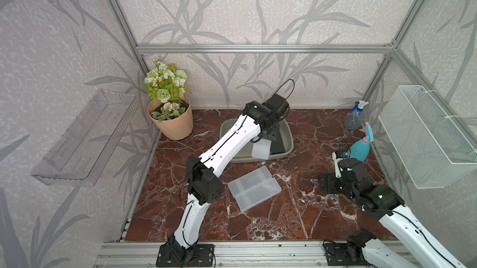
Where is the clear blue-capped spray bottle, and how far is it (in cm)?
(353, 120), 116.4 cm
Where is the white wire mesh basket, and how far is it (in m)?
(436, 155), 0.619 m
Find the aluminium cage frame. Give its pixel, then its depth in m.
(108, 255), 0.763 m
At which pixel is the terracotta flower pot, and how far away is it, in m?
(180, 126), 0.959 m
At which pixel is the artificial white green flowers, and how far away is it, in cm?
(165, 86), 92.4 cm
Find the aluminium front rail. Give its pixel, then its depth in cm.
(230, 257), 75.7 cm
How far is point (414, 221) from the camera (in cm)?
47.7
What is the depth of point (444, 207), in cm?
73.8
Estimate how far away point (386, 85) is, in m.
1.06
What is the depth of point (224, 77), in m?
1.11
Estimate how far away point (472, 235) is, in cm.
64.3
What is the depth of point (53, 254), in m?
0.59
